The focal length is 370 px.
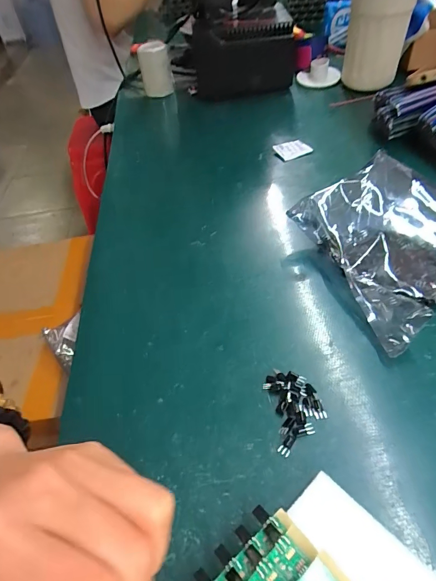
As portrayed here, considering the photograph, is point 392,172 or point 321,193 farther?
point 392,172

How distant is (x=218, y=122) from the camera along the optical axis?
2.036 feet

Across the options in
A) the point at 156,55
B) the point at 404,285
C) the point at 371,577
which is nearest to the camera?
the point at 371,577

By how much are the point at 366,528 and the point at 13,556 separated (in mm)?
149

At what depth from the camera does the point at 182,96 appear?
0.573 meters

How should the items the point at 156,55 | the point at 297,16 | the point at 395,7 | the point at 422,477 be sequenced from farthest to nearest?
the point at 297,16 → the point at 156,55 → the point at 395,7 → the point at 422,477

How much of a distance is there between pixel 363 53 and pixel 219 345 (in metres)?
0.480

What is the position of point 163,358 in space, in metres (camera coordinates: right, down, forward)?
(-0.039, 0.049, 0.262)

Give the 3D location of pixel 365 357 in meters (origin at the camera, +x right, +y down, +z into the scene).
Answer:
(0.101, 0.046, 0.252)

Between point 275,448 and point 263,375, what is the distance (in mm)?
48

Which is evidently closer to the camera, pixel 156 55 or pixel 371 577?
pixel 371 577

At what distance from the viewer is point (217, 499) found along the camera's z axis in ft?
0.647

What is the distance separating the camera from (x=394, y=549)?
16.7 centimetres

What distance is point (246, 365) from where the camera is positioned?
25.3 cm

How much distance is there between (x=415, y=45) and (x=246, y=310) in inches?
20.25

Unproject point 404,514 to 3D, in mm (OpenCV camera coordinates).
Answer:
(94, 114, 186)

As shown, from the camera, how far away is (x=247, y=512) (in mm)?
192

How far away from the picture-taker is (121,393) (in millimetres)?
244

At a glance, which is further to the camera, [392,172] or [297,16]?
[297,16]

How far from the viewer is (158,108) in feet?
1.954

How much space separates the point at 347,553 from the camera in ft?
0.552

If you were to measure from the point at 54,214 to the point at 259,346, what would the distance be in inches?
67.96
